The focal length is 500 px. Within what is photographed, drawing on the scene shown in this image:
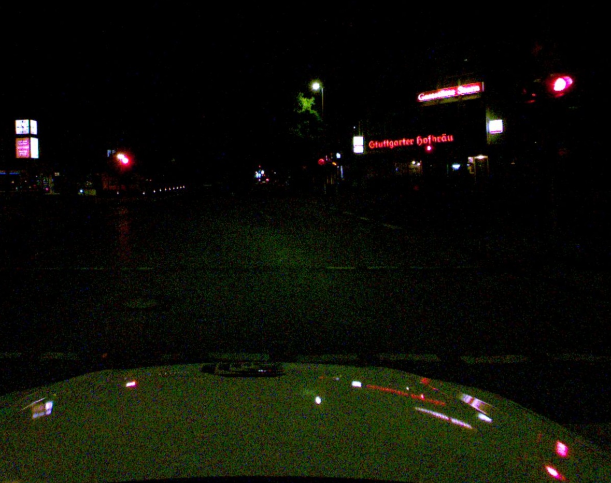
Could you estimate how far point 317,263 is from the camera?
8.93m

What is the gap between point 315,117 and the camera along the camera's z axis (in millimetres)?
38864

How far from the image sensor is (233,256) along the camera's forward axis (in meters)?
9.52

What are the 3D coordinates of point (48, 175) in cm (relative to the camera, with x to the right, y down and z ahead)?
(-2792, -682, 5127)

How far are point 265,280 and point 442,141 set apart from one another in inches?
1245

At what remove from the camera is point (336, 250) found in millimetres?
10423

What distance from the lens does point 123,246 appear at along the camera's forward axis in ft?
36.1

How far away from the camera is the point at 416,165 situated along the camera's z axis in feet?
134

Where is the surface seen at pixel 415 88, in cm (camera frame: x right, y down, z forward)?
(807, -1109, 3746)

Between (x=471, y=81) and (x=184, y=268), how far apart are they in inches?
1234

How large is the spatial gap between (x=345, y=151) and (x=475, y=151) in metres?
16.5

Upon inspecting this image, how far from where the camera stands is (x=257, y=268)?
826cm

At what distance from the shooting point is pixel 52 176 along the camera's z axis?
49524 millimetres

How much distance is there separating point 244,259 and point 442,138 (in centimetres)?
3006

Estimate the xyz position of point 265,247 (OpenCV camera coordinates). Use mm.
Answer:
(-872, 127, 10751)

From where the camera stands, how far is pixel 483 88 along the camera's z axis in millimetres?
33650

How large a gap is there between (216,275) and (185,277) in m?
0.48
